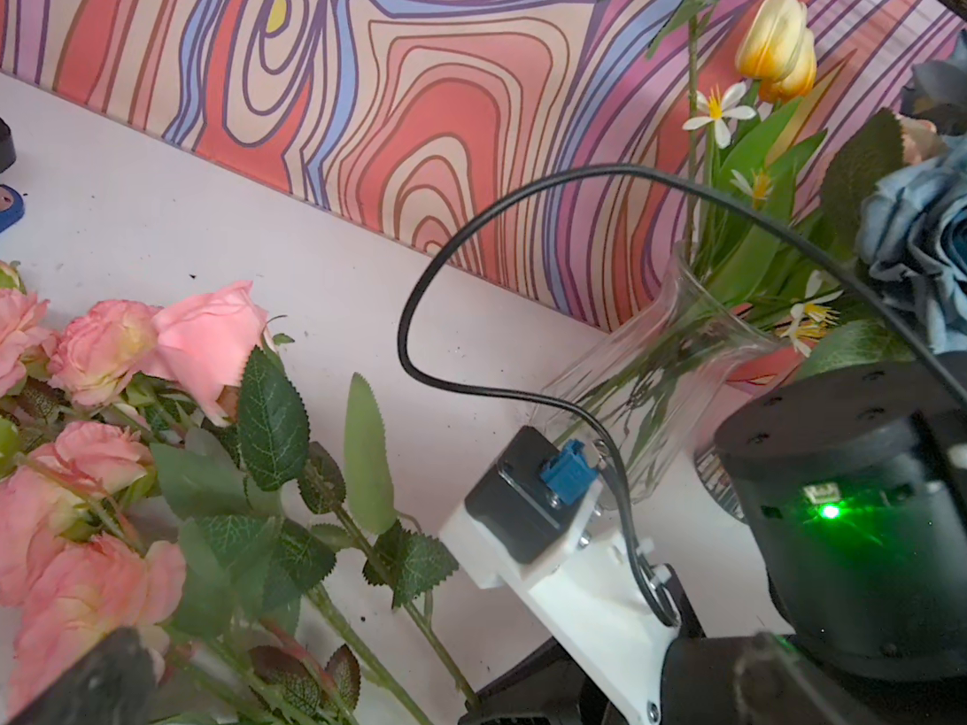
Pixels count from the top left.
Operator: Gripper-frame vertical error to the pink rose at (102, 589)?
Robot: 91 millimeters down
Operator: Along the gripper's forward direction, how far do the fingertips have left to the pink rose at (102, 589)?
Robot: 92 millimeters
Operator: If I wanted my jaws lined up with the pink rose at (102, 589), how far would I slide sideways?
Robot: 122 millimeters to the left
